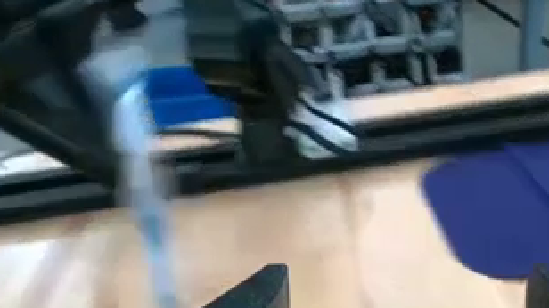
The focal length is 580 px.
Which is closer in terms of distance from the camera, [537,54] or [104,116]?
[104,116]

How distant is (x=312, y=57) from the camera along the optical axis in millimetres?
2160

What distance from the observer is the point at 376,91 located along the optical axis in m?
2.188

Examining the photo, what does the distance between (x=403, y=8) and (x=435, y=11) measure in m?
0.122

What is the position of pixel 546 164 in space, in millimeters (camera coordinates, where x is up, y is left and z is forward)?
(-9, -247, 494)

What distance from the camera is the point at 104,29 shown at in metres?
0.319

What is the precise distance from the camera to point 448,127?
566 millimetres

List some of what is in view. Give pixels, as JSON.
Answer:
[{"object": "light blue toothbrush", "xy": [141, 210]}]

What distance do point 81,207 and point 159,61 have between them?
2.373 metres

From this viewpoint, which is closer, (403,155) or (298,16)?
(403,155)

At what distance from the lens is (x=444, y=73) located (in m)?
2.188

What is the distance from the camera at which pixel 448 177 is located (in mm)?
505

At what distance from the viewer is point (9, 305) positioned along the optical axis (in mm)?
460

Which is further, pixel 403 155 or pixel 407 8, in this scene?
pixel 407 8

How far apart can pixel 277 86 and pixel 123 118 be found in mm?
216

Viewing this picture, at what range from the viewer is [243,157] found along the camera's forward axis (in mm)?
568

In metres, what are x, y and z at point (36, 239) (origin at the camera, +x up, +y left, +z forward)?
(-0.078, 0.211, 0.544)

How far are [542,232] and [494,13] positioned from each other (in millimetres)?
3642
